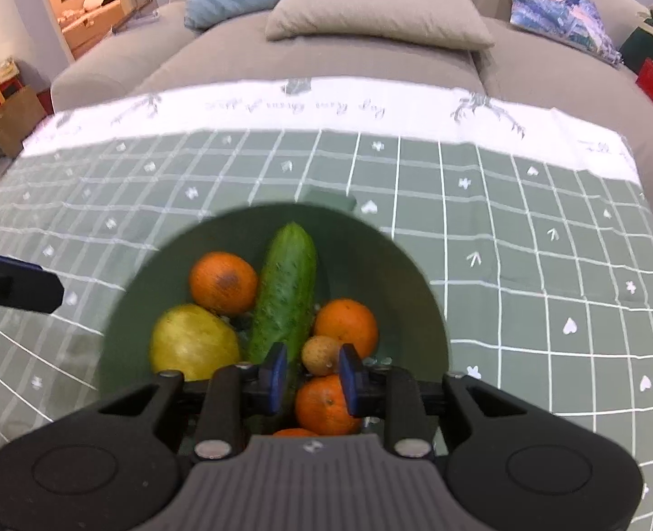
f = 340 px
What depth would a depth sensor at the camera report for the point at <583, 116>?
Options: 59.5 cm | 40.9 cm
40.9 cm
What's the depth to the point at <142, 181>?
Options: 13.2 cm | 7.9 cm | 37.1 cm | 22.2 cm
37.1 cm
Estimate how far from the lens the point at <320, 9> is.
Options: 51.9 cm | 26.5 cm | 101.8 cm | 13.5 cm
51.9 cm
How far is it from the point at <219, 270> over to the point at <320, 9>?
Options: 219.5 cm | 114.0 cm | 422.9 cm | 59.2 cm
59.2 cm
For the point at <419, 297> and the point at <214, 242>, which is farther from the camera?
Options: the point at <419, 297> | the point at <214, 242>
the point at <214, 242>
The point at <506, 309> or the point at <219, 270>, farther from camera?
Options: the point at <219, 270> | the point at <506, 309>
the point at <506, 309>
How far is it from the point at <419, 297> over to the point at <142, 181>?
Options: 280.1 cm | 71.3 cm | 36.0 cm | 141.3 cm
36.0 cm
